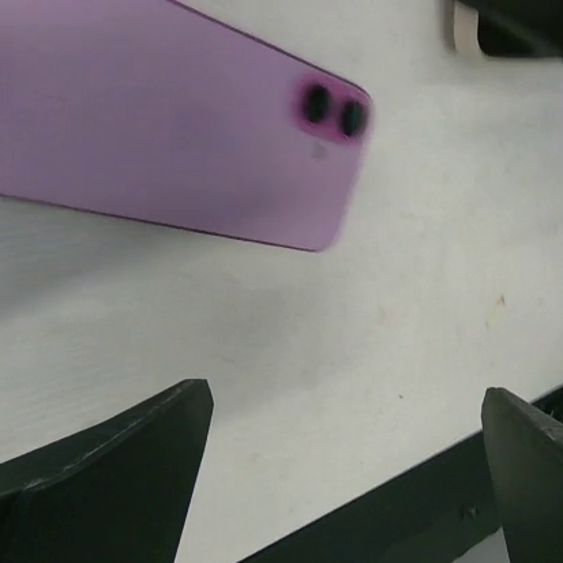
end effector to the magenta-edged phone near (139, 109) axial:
8.6cm.
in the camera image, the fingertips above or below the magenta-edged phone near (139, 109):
Below.
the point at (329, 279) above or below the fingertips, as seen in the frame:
Above.
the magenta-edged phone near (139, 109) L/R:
Left.
